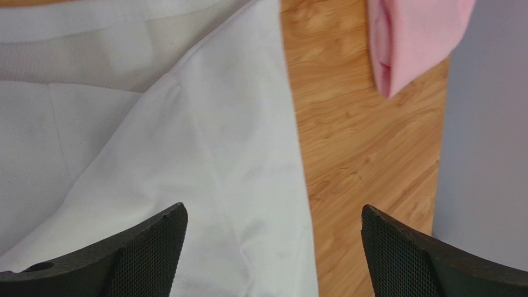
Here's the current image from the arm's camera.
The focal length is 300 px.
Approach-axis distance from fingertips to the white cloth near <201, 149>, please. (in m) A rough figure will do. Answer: 0.07
